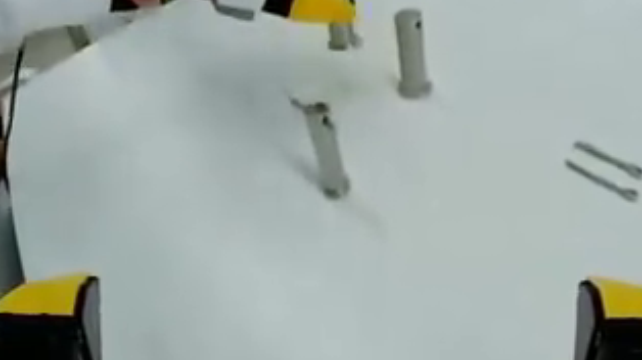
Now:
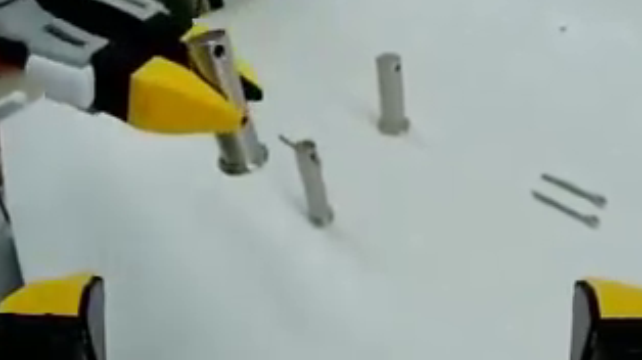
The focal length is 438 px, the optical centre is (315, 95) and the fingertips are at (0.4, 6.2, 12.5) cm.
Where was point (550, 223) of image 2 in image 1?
[583, 196]
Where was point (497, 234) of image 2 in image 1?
[527, 206]
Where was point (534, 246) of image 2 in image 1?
[563, 220]
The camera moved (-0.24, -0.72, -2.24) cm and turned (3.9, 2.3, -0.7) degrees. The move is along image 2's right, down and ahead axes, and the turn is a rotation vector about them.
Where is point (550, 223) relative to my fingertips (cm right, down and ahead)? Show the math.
Same point in image 1: (583, 196)
Lens distortion: too large to triangulate
Estimated depth ≈ 24.1 cm
Right of the camera ≈ 14.9 cm
Down from the camera ≈ 8.2 cm
Offset = (right, down, depth) - fingertips = (14.9, 8.2, 24.1) - (0.4, 6.2, 12.5) = (14.5, 2.0, 11.6) cm
Between the fingers? no
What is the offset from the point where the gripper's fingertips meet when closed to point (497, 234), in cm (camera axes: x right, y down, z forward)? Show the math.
Same point in image 1: (527, 206)
Lens distortion: too large to triangulate
Estimated depth ≈ 24.4 cm
Right of the camera ≈ 11.2 cm
Down from the camera ≈ 8.6 cm
Offset = (right, down, depth) - fingertips = (11.2, 8.6, 24.4) - (0.4, 6.2, 12.5) = (10.8, 2.4, 11.9) cm
Between the fingers? no
